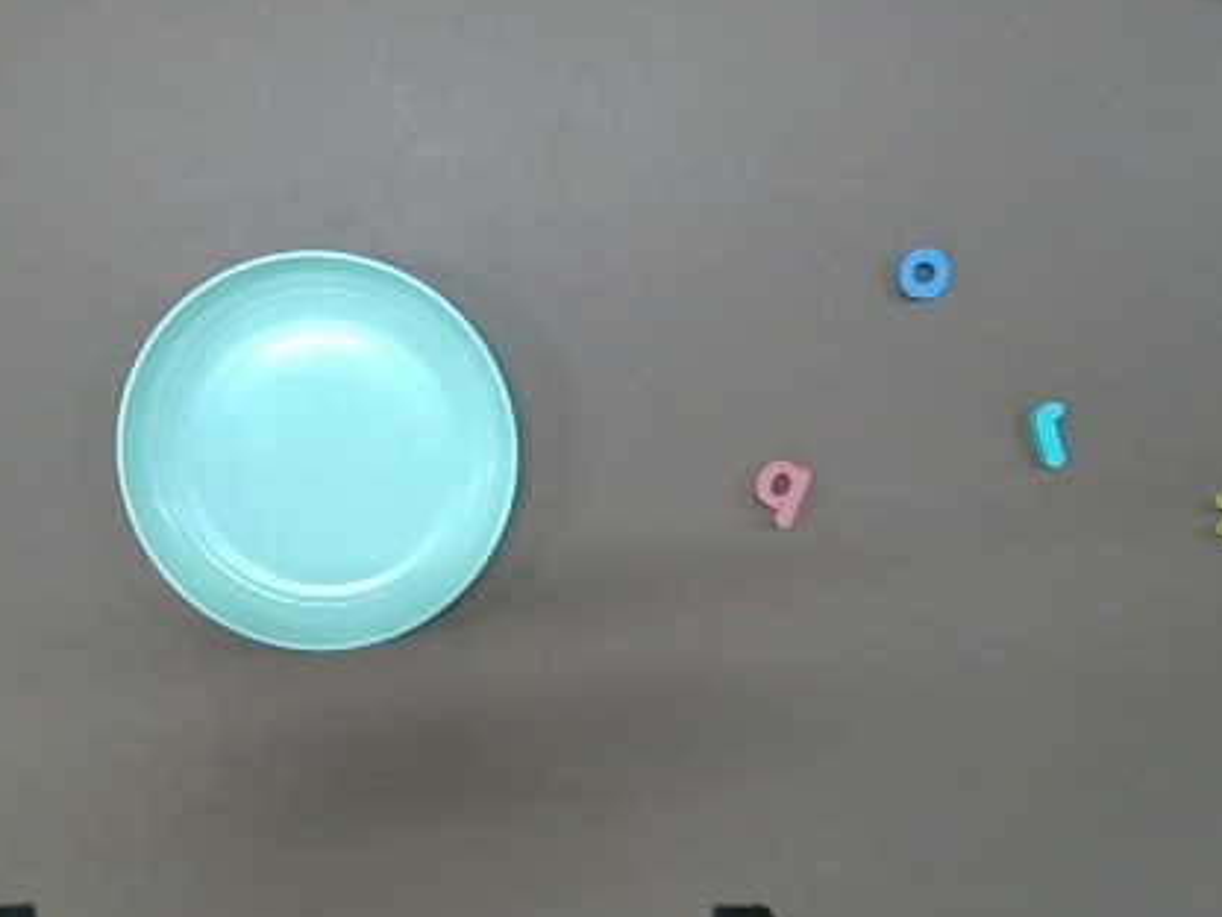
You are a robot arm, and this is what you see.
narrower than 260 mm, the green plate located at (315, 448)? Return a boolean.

True

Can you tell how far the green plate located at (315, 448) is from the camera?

581 mm

